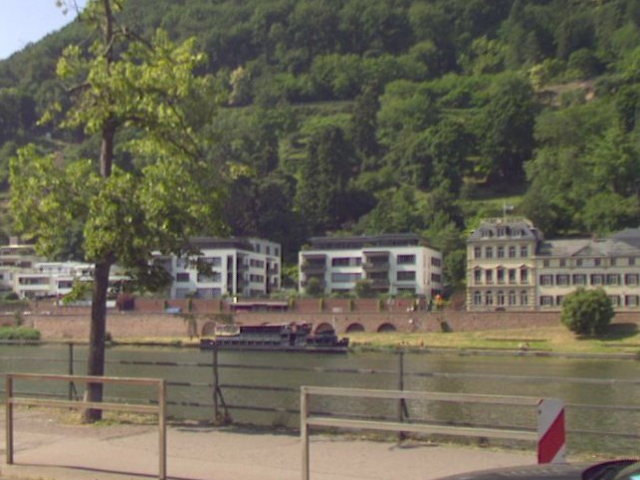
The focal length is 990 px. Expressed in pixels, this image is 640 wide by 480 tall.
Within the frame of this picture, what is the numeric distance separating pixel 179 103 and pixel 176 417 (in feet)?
13.7

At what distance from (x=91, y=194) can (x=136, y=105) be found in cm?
133

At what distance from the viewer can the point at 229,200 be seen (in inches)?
608

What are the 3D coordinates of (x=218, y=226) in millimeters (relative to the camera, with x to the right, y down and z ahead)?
(-1514, -194, 14681)

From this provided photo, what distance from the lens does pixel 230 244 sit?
14.8 metres

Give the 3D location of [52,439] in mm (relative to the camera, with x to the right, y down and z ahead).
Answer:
(-3600, 2616, 12940)

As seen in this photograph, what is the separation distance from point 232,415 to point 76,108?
4.48 metres

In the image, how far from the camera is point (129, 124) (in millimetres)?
13567

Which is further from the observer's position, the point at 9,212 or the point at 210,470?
the point at 9,212

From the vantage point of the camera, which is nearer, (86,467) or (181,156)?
(86,467)

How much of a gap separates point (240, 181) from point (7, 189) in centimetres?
340

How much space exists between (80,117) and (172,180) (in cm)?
326

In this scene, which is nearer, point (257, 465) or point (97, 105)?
point (257, 465)

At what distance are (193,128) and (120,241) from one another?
74.1 inches

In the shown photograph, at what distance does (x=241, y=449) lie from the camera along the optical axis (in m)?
12.2

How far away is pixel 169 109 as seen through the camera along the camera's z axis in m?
13.0

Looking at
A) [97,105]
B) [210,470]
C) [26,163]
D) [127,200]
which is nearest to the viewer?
[210,470]

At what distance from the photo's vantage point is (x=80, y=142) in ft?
43.2

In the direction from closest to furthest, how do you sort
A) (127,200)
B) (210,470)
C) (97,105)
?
(210,470), (97,105), (127,200)

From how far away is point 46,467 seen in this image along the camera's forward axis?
416 inches

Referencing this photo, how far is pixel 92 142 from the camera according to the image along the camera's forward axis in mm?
13185

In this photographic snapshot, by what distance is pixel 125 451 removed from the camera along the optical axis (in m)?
11.8

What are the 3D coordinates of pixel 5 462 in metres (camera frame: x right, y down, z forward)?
(-3.60, 2.48, 10.88)
